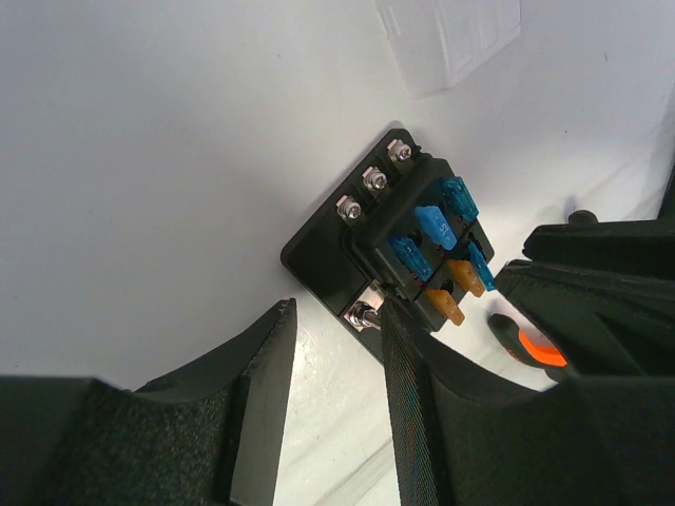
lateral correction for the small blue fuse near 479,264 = Right.
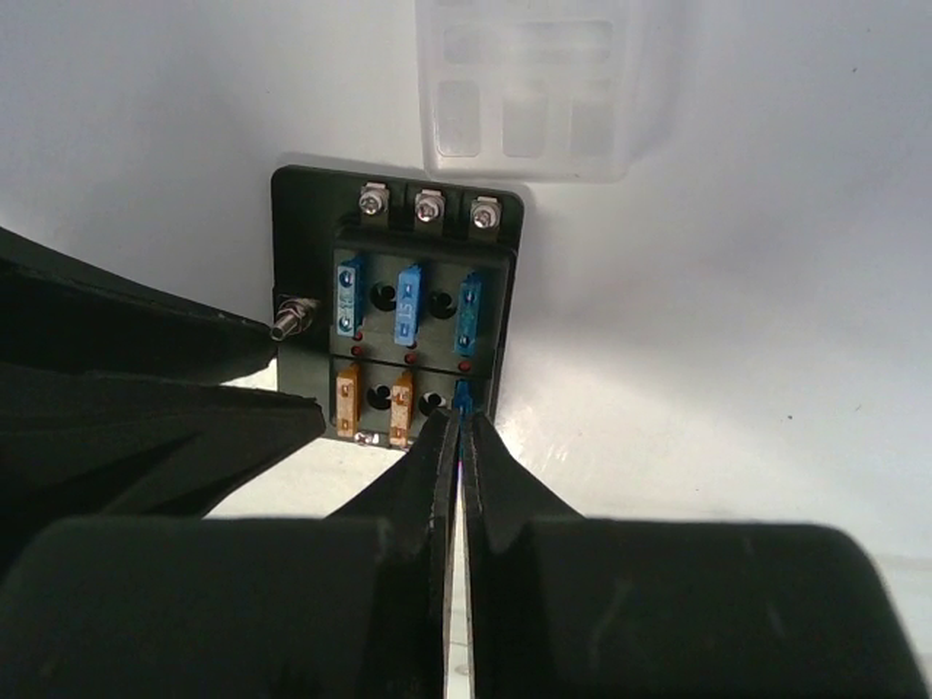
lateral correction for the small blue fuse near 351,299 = Left.
